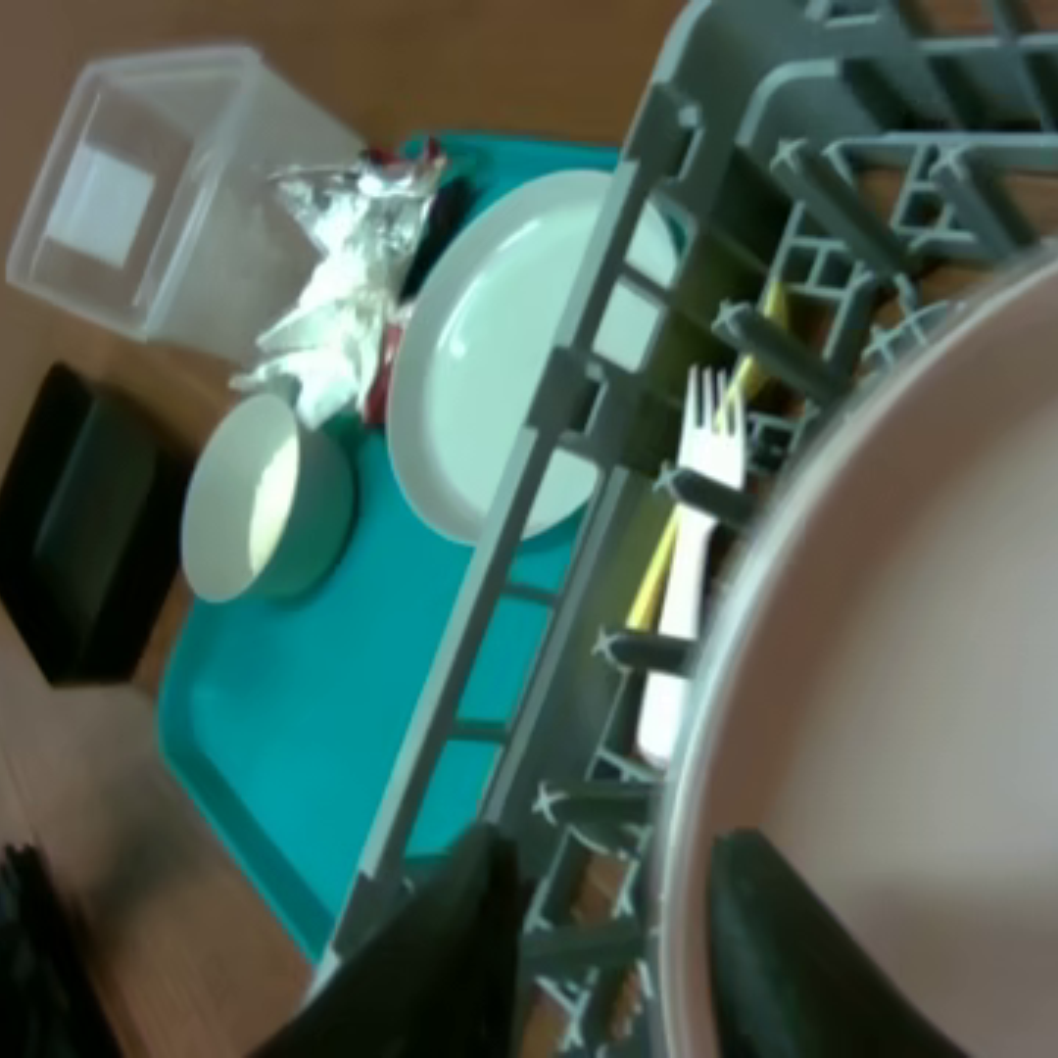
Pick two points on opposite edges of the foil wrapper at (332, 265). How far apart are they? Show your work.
Physical size ~ 14.2 cm
Endpoints: (296, 403), (360, 162)
Apparent size = sqrt((360 - 296)**2 + (403 - 162)**2) = 249 px
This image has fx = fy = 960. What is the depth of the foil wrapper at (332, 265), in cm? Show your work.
Depth = focal length * physical size / apparent size = 960 * 14.2 / 249 = 54.7 cm
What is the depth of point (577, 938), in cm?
32.0
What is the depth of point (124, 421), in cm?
73.9
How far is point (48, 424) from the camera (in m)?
0.808
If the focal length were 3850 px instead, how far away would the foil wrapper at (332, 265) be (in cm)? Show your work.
Depth = focal length * physical size / apparent size = 3850 * 14.2 / 249 = 219.6 cm
